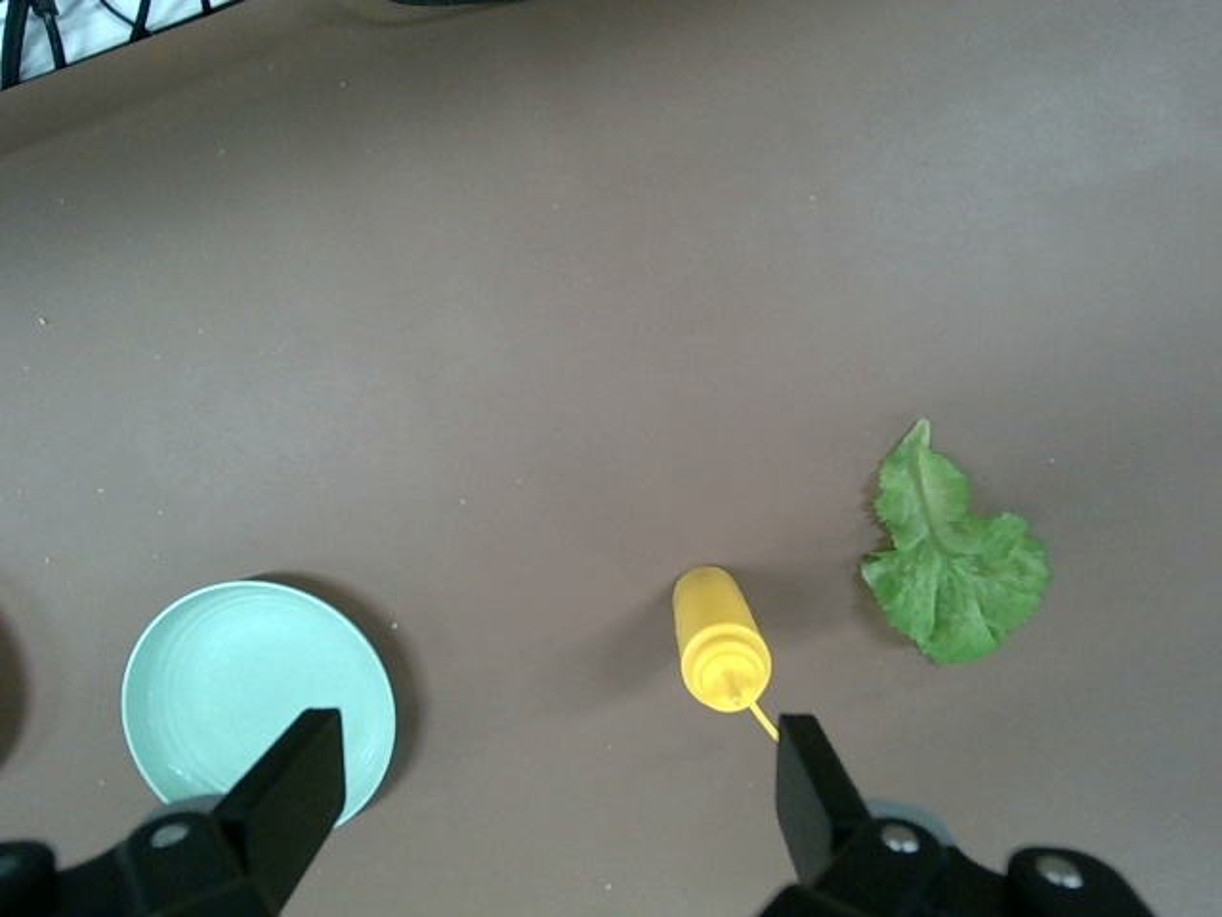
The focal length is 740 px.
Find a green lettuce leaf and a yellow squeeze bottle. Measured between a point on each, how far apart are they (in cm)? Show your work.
Green lettuce leaf: at (949, 560), depth ≈ 50.9 cm
Yellow squeeze bottle: at (722, 639), depth ≈ 38.8 cm
Gap in the image plane ≈ 17.7 cm
Depth gap = 50.9 − 38.8 = 12.1 cm
Distance = √(gap in the image plane² + depth gap²) = √(17.7² + 12.1²) = 21.4 cm
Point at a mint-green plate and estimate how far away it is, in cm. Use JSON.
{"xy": [260, 696], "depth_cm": 54.0}
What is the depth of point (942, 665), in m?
0.53
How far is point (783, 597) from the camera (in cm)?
52.6
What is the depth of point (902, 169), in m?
0.49
